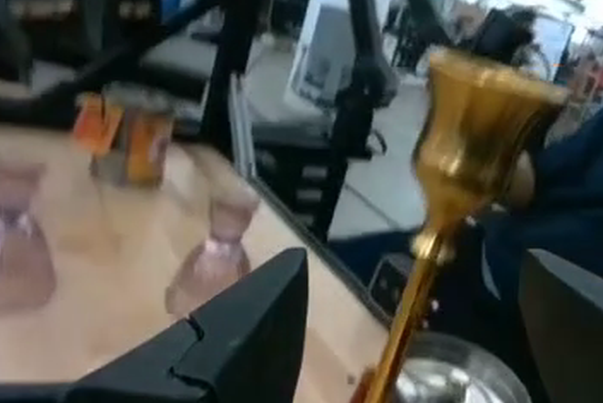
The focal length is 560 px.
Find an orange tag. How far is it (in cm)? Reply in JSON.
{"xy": [100, 119], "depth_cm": 50.3}
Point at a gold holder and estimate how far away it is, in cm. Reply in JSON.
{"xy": [492, 103], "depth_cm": 10.9}
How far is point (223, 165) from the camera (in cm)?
64.1
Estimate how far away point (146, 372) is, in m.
0.061
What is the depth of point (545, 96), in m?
0.111
